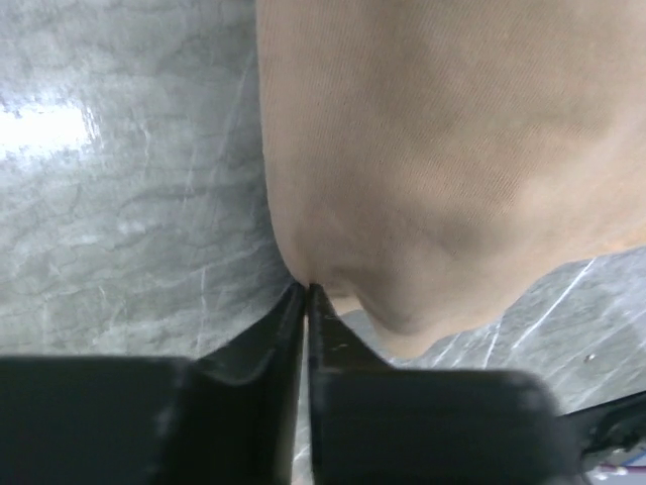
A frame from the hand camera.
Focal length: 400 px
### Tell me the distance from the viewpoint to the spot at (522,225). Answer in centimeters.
11.3 centimeters.

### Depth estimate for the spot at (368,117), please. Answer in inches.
4.0 inches.

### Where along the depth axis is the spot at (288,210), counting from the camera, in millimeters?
123 millimeters.

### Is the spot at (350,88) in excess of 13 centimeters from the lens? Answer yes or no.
No.

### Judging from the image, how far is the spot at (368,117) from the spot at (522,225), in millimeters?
55 millimeters.

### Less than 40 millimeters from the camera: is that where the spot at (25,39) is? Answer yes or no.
No.

